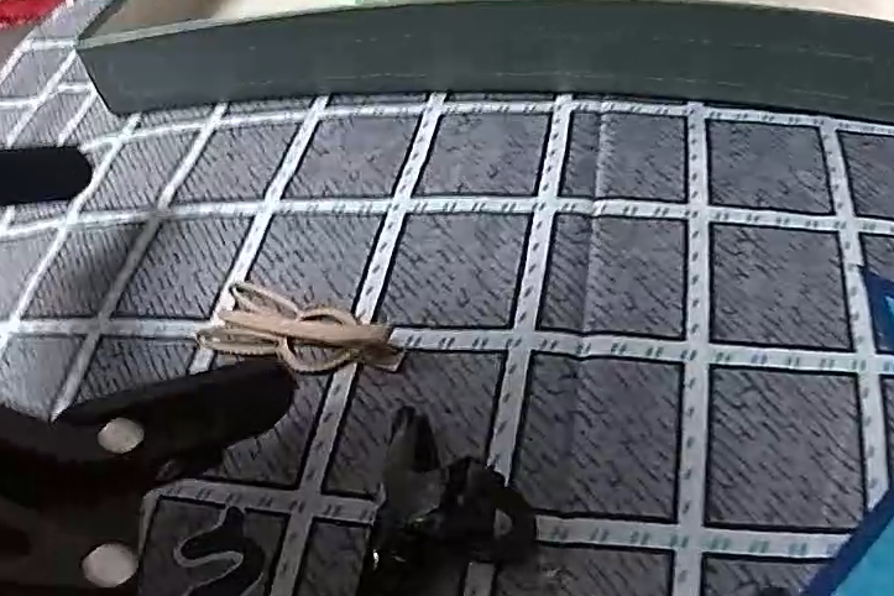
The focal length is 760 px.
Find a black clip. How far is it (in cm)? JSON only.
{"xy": [439, 510], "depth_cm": 13.4}
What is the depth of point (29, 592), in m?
0.092
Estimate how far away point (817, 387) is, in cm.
15.4
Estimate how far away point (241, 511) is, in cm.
15.6
